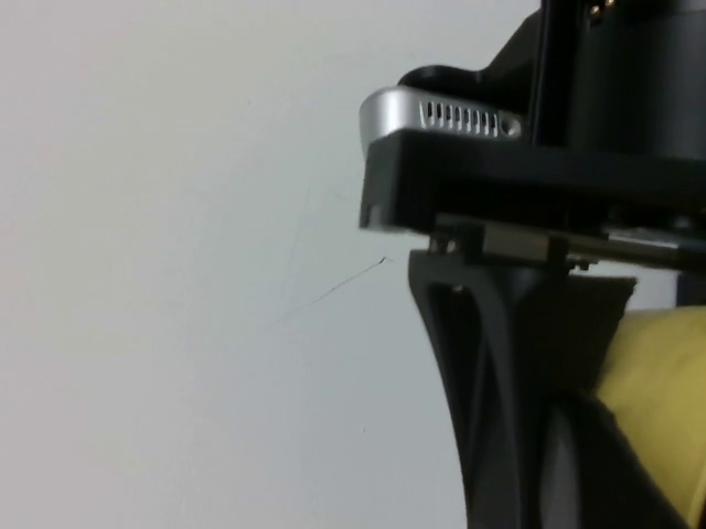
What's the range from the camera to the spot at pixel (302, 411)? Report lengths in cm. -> 40.8
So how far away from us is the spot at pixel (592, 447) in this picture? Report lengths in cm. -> 9.1
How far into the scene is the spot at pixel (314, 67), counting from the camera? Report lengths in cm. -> 43.0
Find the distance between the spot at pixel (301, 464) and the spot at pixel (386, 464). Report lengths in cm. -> 5.4
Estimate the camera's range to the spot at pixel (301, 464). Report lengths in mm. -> 405
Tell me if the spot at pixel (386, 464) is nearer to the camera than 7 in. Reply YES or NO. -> NO
